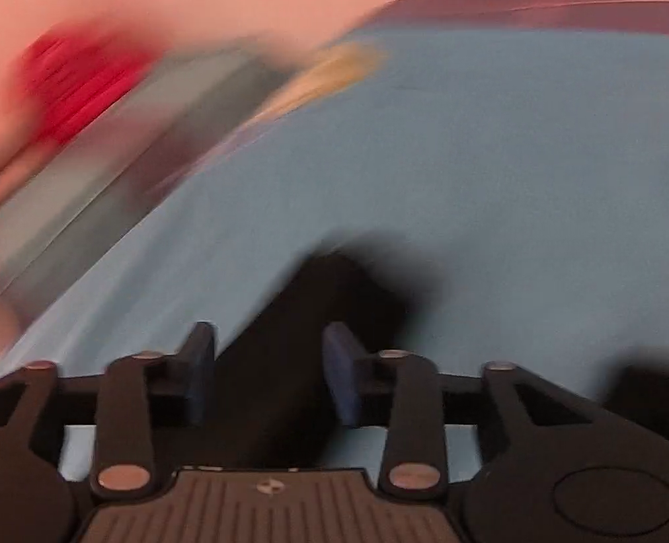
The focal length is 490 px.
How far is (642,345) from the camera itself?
146 millimetres

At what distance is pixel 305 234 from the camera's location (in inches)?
10.86

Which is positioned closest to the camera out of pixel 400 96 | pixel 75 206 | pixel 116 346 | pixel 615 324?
pixel 615 324

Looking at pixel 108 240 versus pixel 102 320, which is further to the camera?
pixel 108 240

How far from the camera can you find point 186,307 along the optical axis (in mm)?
276

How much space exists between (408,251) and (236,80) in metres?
0.723

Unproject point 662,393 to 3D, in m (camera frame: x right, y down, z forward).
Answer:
(0.107, 0.042, 0.131)

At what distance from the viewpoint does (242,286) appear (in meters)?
0.268

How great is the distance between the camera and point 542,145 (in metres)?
0.236

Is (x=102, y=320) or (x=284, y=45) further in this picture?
(x=284, y=45)

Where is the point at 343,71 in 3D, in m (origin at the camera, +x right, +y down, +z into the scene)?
(0.011, -0.171, 0.400)

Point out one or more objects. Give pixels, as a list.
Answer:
- black pants [324, 314]

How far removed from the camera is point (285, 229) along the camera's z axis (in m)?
0.286

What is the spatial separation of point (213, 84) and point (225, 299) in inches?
26.46

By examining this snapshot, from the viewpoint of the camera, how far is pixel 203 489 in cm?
5.7

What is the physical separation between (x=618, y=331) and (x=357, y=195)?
16.7 cm

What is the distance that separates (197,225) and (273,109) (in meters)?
0.143

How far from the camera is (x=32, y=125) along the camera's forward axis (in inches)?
37.60
